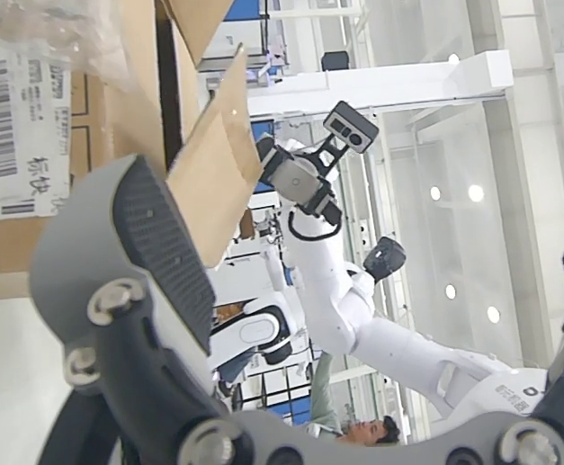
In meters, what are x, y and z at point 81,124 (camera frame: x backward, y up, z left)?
(-0.226, 0.053, 0.098)

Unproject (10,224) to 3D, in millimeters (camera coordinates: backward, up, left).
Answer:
(-226, 5, 124)

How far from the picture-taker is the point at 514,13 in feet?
18.14

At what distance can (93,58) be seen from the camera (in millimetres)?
225

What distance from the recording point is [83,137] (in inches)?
8.91

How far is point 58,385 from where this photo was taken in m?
0.50

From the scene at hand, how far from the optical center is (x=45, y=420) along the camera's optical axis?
46.1 cm

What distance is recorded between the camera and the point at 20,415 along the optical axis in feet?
1.40

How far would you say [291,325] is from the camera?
232.9 centimetres

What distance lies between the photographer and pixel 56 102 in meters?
0.23

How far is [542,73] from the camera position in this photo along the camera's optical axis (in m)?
5.61
